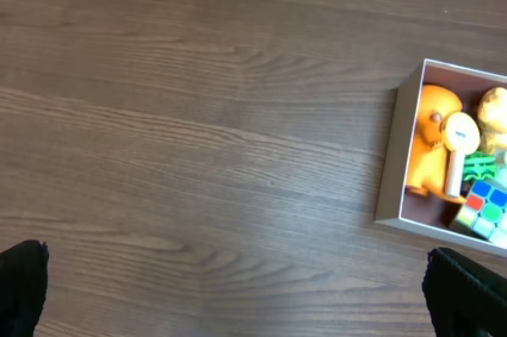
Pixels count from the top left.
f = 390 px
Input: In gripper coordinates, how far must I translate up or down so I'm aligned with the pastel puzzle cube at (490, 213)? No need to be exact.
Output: Move the gripper 21 centimeters down.
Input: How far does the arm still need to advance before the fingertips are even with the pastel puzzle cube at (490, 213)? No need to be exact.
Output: 27 centimeters forward.
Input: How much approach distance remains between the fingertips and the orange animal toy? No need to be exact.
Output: That'd be 36 centimeters.
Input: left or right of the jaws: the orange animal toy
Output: Right, no doubt.
